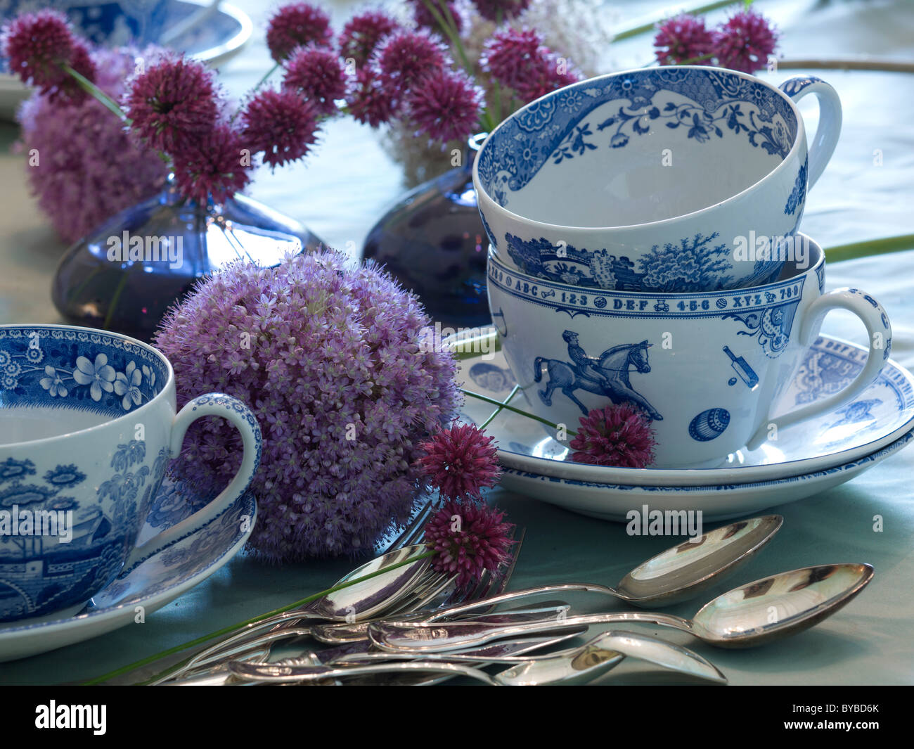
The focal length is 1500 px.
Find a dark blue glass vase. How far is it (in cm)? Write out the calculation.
Location: (164, 257)
Edges: (53, 295), (287, 216)
Size in pixels = √((287 − 53)² + (295 − 216)²) = 247 px
Real size ≈ 9.4 cm
Distance from the camera = focal length × real size / size in pixels = 1500 × 9.4 / 247 = 57.1 cm
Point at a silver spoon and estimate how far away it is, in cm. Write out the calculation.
Location: (709, 626)
Edges: (375, 644), (862, 589)
Size in pixels = √((862 − 375)² + (644 − 589)²) = 490 px
Real size ≈ 13.2 cm
Distance from the camera = focal length × real size / size in pixels = 1500 × 13.2 / 490 = 40.4 cm
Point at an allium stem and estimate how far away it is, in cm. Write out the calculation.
Location: (241, 624)
Edges: (82, 685), (433, 551)
Size in pixels = √((433 − 82)² + (685 − 551)²) = 376 px
Real size ≈ 10.0 cm
Distance from the camera = focal length × real size / size in pixels = 1500 × 10.0 / 376 = 39.9 cm
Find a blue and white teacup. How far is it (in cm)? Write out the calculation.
Location: (680, 355)
Edges: (502, 347), (886, 358)
Size in pixels = √((886 − 502)² + (358 − 347)²) = 384 px
Real size ≈ 12.0 cm
Distance from the camera = focal length × real size / size in pixels = 1500 × 12.0 / 384 = 46.9 cm
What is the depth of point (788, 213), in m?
0.456
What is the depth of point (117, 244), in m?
0.578
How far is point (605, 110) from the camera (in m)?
0.549
